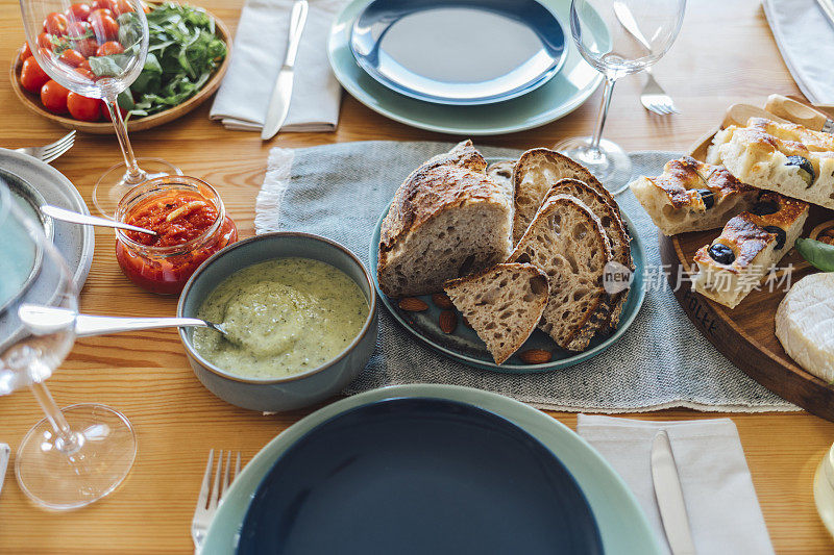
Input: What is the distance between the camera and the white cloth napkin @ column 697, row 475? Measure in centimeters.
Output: about 66.6 cm
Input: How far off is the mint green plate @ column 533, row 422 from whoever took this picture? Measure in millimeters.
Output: about 658 mm
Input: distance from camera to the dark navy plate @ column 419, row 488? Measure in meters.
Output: about 0.625 m
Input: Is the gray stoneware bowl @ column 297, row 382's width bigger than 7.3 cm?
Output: yes
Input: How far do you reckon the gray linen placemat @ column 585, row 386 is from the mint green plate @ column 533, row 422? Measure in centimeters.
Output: about 7.4 cm
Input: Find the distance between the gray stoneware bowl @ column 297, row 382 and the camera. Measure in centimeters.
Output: about 64.3 cm
